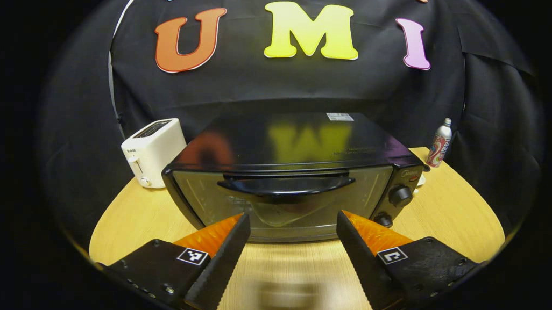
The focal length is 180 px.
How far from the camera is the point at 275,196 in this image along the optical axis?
0.143 meters

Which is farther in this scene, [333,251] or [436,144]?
[436,144]

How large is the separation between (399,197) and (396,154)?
5.9 cm

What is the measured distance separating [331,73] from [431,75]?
46.6 cm

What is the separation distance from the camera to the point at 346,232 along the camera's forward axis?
0.113 meters

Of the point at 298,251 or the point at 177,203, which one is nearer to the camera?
the point at 177,203

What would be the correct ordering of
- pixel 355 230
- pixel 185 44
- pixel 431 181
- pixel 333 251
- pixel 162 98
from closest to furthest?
pixel 355 230 → pixel 333 251 → pixel 431 181 → pixel 185 44 → pixel 162 98

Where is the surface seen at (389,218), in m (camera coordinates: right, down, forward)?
(0.156, 0.106, 0.189)

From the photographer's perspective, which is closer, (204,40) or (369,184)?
(369,184)

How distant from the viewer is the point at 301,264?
21.0cm

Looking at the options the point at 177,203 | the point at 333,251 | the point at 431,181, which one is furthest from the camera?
the point at 431,181

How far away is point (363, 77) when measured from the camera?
47.5cm

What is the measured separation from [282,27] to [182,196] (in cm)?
58.3

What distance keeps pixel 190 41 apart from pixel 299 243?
699 millimetres

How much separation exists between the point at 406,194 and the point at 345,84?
1.557 feet

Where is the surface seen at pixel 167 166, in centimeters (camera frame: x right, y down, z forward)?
(-12.5, 1.6, 16.8)

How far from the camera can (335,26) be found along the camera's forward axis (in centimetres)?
40.4

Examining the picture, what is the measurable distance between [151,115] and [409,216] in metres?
0.842

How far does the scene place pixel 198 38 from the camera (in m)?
0.403

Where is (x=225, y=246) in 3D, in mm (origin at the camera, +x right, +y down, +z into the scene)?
(-34, 66, 92)

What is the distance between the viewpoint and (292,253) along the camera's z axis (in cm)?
23.0

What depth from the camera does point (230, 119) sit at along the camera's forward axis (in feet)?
1.007

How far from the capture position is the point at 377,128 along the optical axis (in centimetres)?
22.3
